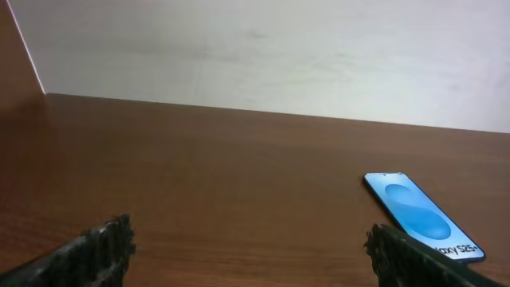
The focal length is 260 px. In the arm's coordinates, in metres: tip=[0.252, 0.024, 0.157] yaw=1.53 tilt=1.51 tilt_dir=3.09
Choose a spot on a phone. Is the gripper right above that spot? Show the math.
Phone: at (421, 215)
Where the gripper would land: below the picture
Error right in the picture: about 0.234 m
Error up in the picture: about 0.186 m
Picture right, in the arm's axes = (cos(yaw), sin(yaw)) = (cos(1.53), sin(1.53)) = (0.041, 0.999)
Picture up, in the arm's axes = (-sin(yaw), cos(yaw)) = (-0.999, 0.041)
Move = error right * picture right + error up * picture up = 0.234 * (0.041, 0.999) + 0.186 * (-0.999, 0.041) = (-0.176, 0.241) m
Goal = tip + move = (0.252, 0.024) + (-0.176, 0.241) = (0.076, 0.265) m
Length of the move = sqrt((-0.176)^2 + 0.241^2) = 0.298 m
Lined up (within 0.02 m)? 0.298 >= 0.02, so no
